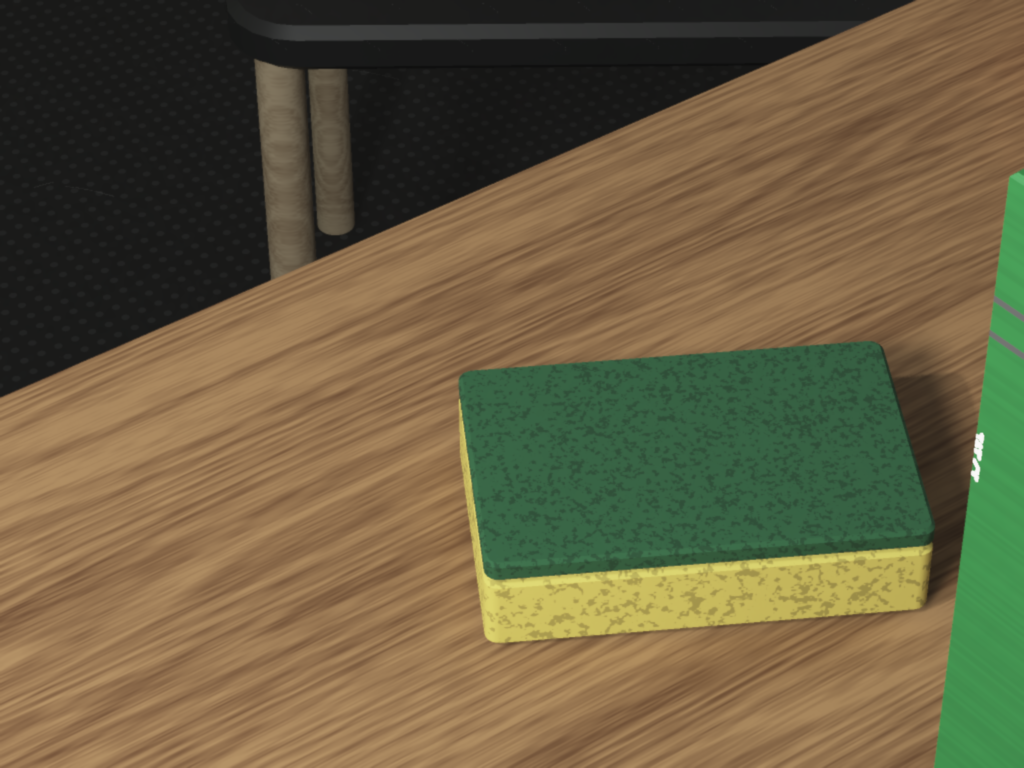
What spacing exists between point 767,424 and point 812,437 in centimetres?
1.2

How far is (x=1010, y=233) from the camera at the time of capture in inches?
17.57

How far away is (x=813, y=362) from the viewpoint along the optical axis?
805mm

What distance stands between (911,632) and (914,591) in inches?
0.41

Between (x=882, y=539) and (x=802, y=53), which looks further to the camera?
(x=802, y=53)

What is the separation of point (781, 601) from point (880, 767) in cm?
5.2

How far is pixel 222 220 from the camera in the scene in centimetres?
233.8

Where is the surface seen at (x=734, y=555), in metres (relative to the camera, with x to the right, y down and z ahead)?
(0.054, 0.042, 0.757)

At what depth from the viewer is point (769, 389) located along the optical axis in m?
0.80

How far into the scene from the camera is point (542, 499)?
0.77 m

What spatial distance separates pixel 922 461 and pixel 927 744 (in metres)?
0.10

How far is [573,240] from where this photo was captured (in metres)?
0.89

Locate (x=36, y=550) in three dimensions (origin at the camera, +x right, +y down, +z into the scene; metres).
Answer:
(-0.122, 0.043, 0.797)

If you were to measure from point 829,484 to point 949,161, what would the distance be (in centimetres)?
17.7

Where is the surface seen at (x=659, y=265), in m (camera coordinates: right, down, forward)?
(0.042, -0.034, 0.880)

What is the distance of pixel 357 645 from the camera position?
2.532ft

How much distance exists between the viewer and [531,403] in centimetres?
79.4

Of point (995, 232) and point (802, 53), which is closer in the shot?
point (995, 232)

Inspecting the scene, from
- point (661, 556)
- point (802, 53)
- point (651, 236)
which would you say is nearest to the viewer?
point (661, 556)

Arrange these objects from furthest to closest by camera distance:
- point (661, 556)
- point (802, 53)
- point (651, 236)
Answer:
1. point (802, 53)
2. point (651, 236)
3. point (661, 556)

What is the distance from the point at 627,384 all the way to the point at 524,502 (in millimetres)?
51

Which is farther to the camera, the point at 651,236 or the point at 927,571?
the point at 651,236

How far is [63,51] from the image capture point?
2500 millimetres
